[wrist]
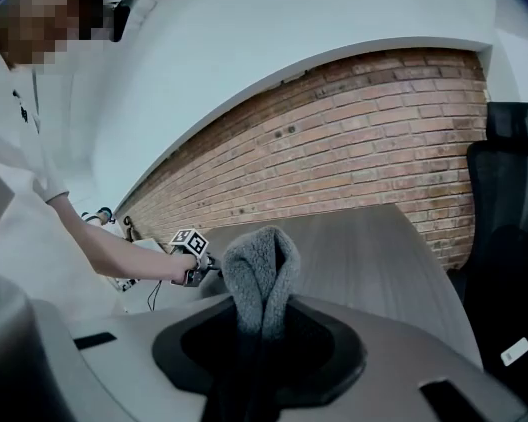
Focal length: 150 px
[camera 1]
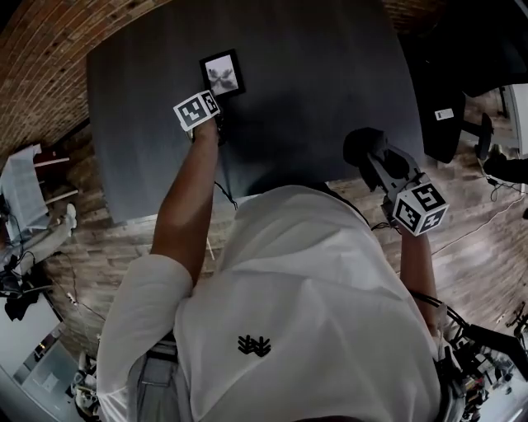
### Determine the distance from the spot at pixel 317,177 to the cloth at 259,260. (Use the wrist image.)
714 mm

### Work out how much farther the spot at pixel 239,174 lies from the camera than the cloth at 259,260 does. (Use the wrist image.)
828 mm

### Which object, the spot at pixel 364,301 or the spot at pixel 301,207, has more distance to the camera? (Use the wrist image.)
The spot at pixel 301,207

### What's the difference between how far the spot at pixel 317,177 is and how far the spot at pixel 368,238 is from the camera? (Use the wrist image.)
290 mm

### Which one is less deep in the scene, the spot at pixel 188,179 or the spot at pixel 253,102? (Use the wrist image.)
The spot at pixel 253,102

